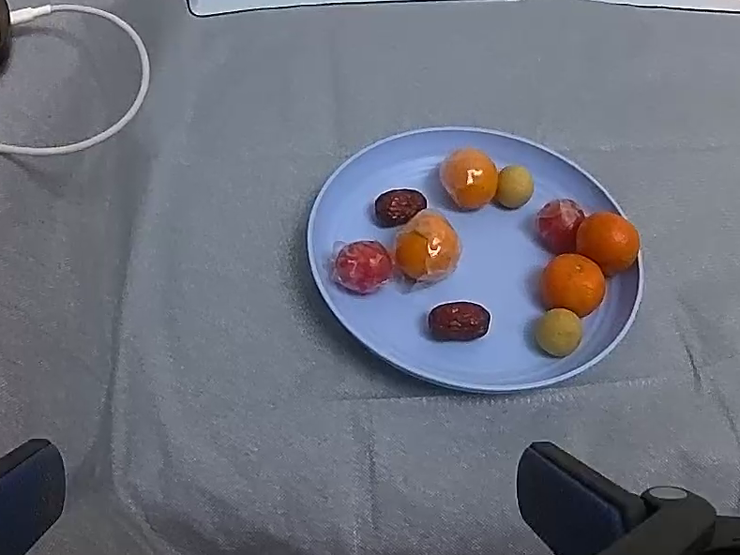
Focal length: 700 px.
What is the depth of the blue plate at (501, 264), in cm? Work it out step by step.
Real size ≈ 19.8 cm
Edges: (315, 200), (633, 319)
Apparent size = √((633 − 315)² + (319 − 200)²) = 340 px
Distance = focal length × real size / apparent size = 700 × 19.8 / 340 = 40.8 cm
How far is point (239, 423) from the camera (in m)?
0.36
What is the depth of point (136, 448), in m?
0.35
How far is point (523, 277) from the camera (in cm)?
39.5
